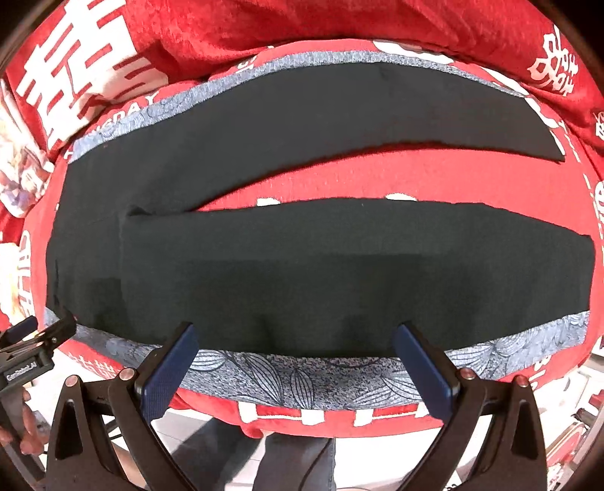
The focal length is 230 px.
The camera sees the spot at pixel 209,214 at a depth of 17.7 centimeters.
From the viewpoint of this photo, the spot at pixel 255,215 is 17.6 centimeters away.
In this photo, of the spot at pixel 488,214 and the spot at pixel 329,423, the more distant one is the spot at pixel 329,423.
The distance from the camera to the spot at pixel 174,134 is 21.7 centimeters.
